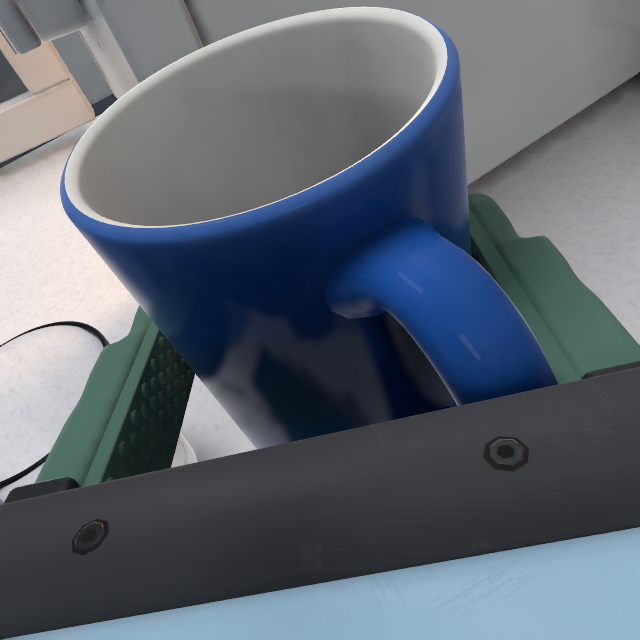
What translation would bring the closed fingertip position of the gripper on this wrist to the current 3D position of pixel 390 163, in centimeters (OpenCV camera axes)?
(1.0, -0.8, -7.4)

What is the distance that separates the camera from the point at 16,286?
444mm

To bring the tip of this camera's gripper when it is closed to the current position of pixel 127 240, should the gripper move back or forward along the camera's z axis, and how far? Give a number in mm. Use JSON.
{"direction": "back", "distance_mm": 70}

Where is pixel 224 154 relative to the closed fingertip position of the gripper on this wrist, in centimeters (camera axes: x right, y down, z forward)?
(-2.6, -3.0, -0.8)

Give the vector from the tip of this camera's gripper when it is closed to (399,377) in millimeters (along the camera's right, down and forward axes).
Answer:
(17, 27, -40)

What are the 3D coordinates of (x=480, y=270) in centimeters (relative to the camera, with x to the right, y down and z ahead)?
(2.2, -0.7, 7.3)

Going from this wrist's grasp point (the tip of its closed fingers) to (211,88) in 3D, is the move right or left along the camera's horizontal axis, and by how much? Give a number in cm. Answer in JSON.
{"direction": "left", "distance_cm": 2.7}

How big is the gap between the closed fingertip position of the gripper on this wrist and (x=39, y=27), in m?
0.17

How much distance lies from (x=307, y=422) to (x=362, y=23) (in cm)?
8.9

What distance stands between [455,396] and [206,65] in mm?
103

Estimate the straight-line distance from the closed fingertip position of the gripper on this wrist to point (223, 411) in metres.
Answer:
0.17

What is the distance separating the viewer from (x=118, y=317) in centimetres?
37.9

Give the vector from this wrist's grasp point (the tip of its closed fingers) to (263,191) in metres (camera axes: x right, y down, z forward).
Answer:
(-0.017, -0.023, 0.004)

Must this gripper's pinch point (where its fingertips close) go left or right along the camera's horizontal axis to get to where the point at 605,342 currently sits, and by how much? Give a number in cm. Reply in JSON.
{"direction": "right", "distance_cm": 4.5}

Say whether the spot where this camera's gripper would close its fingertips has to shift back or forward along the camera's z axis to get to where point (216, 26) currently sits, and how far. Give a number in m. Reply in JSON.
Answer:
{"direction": "forward", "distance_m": 0.062}

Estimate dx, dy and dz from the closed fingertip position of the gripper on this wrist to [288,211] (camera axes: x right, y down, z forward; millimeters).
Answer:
(-5, 0, -77)

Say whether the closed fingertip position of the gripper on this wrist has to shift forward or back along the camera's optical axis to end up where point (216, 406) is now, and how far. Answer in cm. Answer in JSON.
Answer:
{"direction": "forward", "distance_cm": 14.9}

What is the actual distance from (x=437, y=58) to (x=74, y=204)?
6.9 cm

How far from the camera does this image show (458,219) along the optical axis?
102 millimetres

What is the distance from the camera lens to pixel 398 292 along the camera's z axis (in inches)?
2.88
